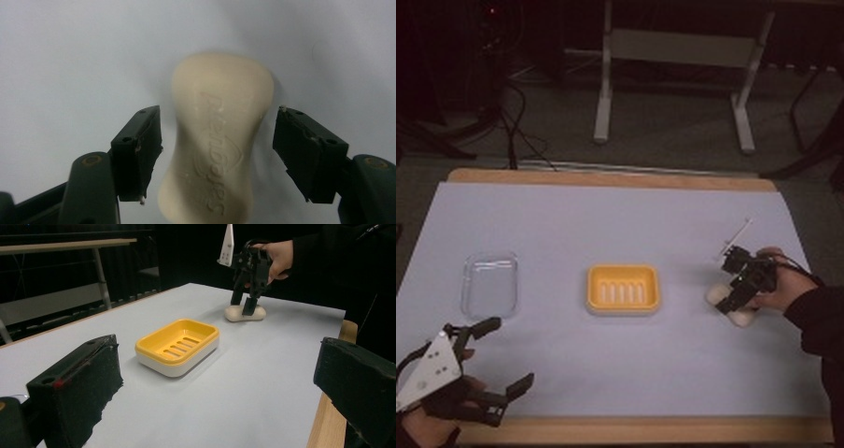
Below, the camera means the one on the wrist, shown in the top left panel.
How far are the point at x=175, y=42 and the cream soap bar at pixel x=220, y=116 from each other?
About 6 centimeters.

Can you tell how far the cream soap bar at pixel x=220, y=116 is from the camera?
About 10 centimeters.

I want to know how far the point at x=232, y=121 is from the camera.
About 10 centimeters.

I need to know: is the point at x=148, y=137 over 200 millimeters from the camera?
No.

